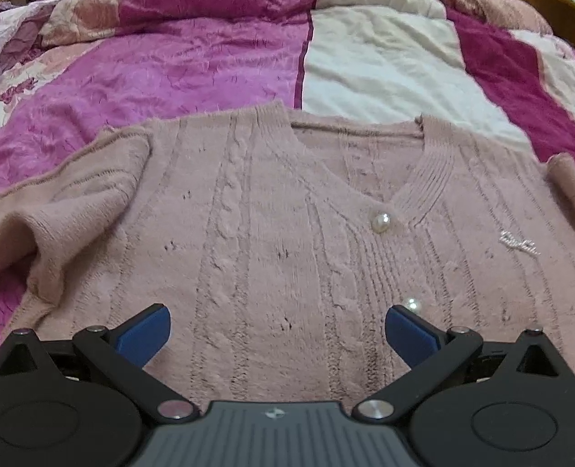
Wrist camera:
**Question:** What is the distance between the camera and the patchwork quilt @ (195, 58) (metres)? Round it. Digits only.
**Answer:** 0.44

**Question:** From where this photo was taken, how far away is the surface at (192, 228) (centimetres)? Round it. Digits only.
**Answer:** 21

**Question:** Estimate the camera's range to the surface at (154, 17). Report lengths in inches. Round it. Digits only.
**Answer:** 21

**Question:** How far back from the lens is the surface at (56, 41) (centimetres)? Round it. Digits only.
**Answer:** 53

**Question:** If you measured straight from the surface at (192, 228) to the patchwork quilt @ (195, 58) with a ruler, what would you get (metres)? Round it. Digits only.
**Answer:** 0.35

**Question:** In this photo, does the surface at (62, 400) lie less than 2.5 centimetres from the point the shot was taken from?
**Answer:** No.

